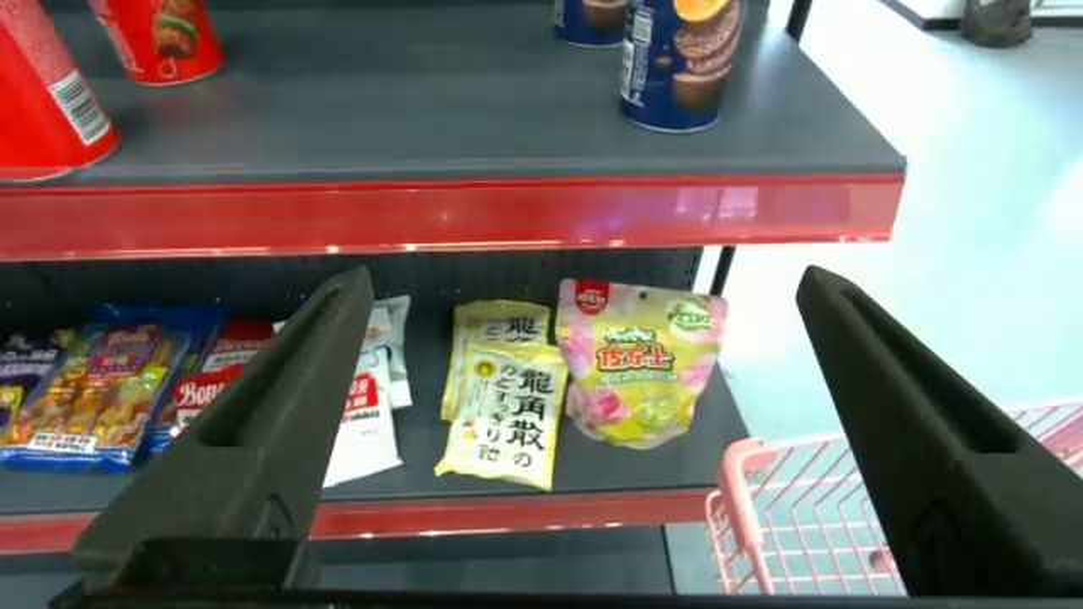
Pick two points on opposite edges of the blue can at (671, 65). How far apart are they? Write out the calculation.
Real span ≈ 6.5 cm
Endpoints: (623, 65), (731, 65)
Span in the image = 731 - 623 = 108 px
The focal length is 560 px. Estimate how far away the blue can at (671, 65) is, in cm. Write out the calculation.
Distance = focal length * real span / span in the image = 560 * 6.5 / 108 = 33.7 cm
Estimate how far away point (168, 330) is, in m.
0.754
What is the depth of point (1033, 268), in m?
1.760
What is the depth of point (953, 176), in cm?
209.6
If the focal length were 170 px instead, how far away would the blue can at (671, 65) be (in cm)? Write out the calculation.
Distance = focal length * real span / span in the image = 170 * 6.5 / 108 = 10.2 cm
